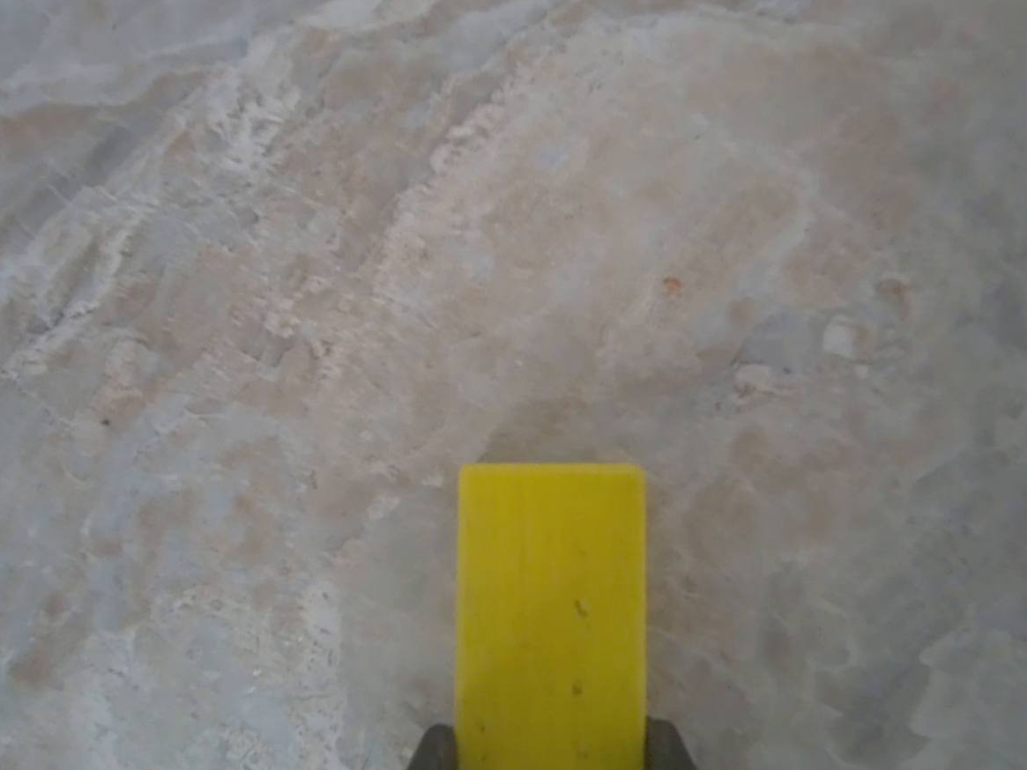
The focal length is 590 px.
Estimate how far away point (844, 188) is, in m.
0.110
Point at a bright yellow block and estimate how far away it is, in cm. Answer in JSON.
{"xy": [549, 707], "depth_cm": 8.5}
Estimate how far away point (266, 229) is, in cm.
11.5
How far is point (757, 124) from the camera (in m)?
0.112
